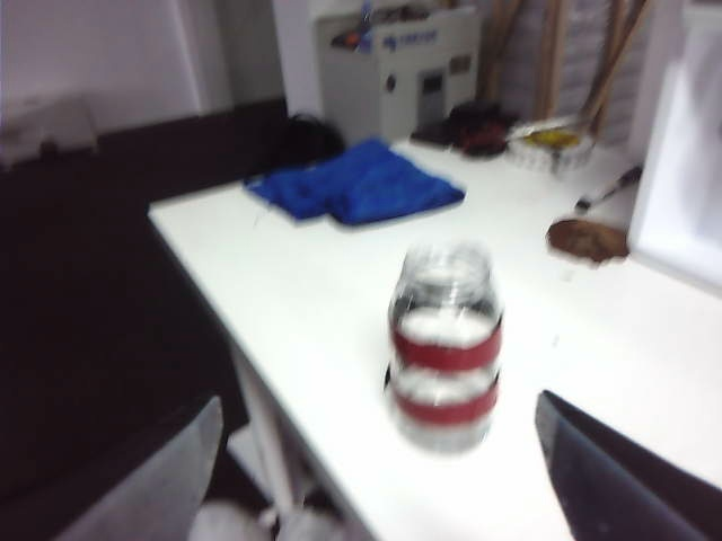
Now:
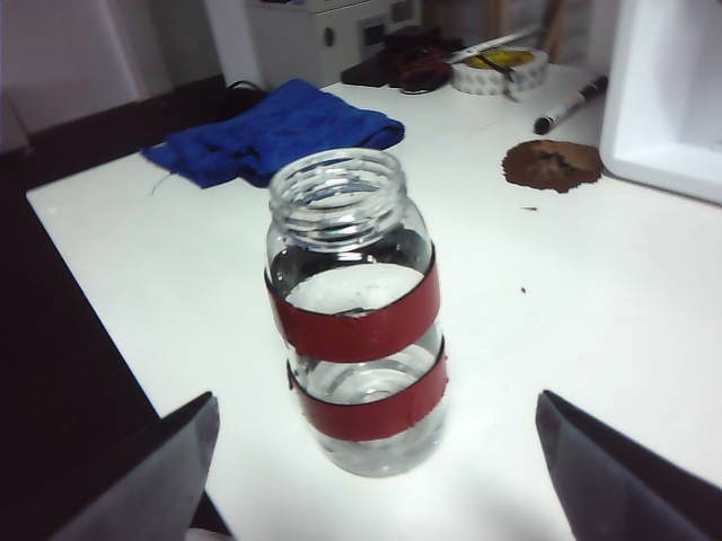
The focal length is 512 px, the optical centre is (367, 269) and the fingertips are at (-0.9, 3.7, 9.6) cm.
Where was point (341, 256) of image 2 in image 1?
[442, 307]
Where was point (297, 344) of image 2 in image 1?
[403, 359]
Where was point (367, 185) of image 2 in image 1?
[466, 265]
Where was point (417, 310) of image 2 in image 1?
[486, 351]
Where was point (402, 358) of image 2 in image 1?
[471, 380]
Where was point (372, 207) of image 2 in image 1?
[467, 281]
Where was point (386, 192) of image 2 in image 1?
[477, 272]
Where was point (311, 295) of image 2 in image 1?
[419, 329]
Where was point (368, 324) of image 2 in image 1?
[454, 354]
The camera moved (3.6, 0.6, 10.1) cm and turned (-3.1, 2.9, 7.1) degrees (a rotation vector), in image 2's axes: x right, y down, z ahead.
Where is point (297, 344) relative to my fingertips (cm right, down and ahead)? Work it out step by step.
Match in image 1: (403, 359)
Lens distortion: small
Corrected for the turn = (403, 359) rotated by (3.1, -2.9, -7.1) degrees = (386, 327)
Shift in x = 386 − 297 = 89 px
Pixels from centre = 386 − 367 = 19 px
Depth = (focal length × move right − pixels from centre × move ahead) / shift = (512 × 3.6 − 19 × 10.1) / 89 = (1843.2 − 191.9) / 89 = 1651.3 / 89 = 18.6 cm
Right of the camera = (x − centre x) × depth / focal length = (297 − 367) × 18.6 / 512 = -2.5 cm
Down from the camera = (y − centre y) × depth / focal length = (344 − 269) × 18.6 / 512 = 2.7 cm
Offset = (right, down, depth) − fingertips = (-2.5, 2.7, 18.6) − (-0.9, 3.7, 9.6) = (-1.6, -1.0, 9.0) cm
Is that point where the fingertips would close? no
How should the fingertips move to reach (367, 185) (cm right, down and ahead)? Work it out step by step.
Match in image 1: (466, 265)
Lens distortion: small
Corrected for the turn = (466, 265) rotated by (3.1, -2.9, -7.1) degrees = (437, 227)
Shift in x = 437 − 367 = 70 px
Pixels from centre = 437 − 367 = 70 px
Depth = (focal length × move right − pixels from centre × move ahead) / shift = (512 × 3.6 − 70 × 10.1) / 70 = (1843.2 − 707) / 70 = 1136.2 / 70 = 16.2 cm
Right of the camera = (x − centre x) × depth / focal length = (367 − 367) × 16.2 / 512 = 0.0 cm
Down from the camera = (y − centre y) × depth / focal length = (185 − 269) × 16.2 / 512 = -2.7 cm
Offset = (right, down, depth) − fingertips = (0.0, -2.7, 16.2) − (-0.9, 3.7, 9.6) = (0.9, -6.4, 6.6) cm
Is that point where the fingertips would close? no
